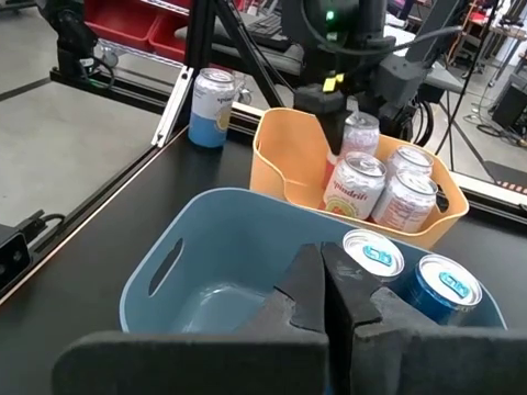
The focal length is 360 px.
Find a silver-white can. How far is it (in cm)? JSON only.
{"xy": [403, 207], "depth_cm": 42.1}
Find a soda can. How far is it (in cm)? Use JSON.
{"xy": [443, 292], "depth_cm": 27.3}
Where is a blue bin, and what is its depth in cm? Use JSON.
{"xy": [211, 269], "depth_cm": 36.4}
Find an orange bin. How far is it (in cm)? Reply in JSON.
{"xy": [291, 147], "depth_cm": 53.9}
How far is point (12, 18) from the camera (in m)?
3.680
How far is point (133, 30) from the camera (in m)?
2.739
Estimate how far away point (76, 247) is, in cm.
39.0
